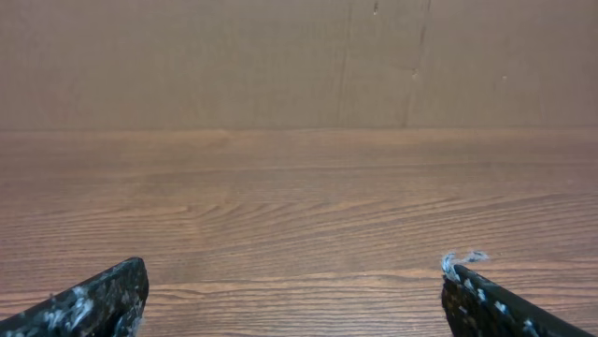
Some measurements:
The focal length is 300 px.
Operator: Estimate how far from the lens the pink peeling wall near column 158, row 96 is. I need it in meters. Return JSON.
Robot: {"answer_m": null}
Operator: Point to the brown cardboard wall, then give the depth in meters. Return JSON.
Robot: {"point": [299, 56], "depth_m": 0.562}
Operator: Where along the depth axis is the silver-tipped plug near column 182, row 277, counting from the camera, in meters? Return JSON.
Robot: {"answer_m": null}
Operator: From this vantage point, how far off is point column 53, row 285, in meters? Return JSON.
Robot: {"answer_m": 0.283}
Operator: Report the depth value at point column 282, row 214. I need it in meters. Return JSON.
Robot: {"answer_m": 0.384}
